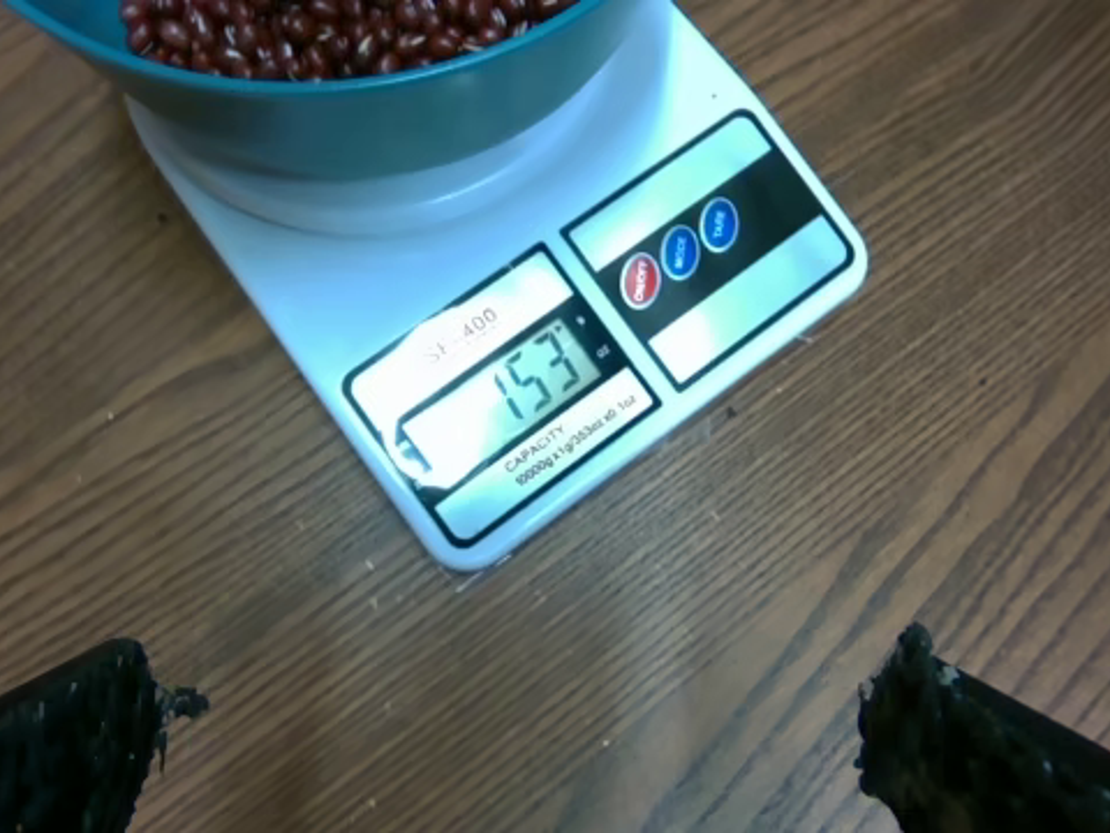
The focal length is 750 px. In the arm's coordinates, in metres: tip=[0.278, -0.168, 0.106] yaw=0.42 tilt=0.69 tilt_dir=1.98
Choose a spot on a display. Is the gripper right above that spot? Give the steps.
Display: at (523, 378)
Spot straight below the gripper: (519, 639)
Offset right in the image ≈ 0.000 m
Offset up in the image ≈ 0.069 m
Image right, in the arm's axes = (cos(yaw), sin(yaw)) = (cos(0.42), sin(0.42)) = (0.913, 0.408)
Image up, in the arm's axes = (-sin(yaw), cos(yaw)) = (-0.408, 0.913)
Move = offset right × image right + offset up × image up = 0.000 × (0.913, 0.408) + 0.069 × (-0.408, 0.913) = (-0.028, 0.063) m
New position = tip + move = (0.278, -0.168) + (-0.028, 0.063) = (0.250, -0.105) m
Length of the move = √((-0.028)² + 0.063²) = 0.069 m
Lined up (within 0.02 m)? 0.069 ≥ 0.02, so no
